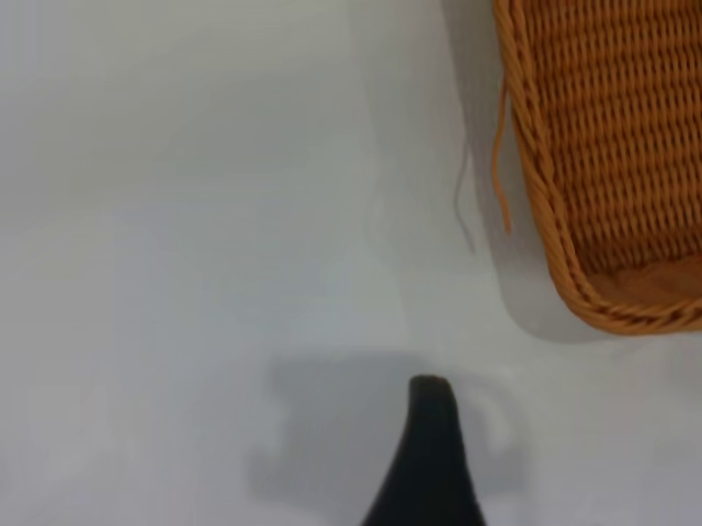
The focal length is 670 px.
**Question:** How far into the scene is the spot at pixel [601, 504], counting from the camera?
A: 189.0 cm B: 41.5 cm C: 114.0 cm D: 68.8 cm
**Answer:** B: 41.5 cm

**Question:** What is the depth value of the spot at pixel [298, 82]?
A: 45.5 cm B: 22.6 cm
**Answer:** A: 45.5 cm

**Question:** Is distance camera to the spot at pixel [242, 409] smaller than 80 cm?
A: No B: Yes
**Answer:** B: Yes

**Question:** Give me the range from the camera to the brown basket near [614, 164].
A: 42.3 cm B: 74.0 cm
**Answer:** A: 42.3 cm

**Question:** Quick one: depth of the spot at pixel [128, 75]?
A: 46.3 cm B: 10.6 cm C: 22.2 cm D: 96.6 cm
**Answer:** A: 46.3 cm

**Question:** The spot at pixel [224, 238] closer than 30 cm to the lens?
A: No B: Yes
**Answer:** A: No

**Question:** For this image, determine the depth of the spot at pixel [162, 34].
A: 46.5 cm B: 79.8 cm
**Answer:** A: 46.5 cm

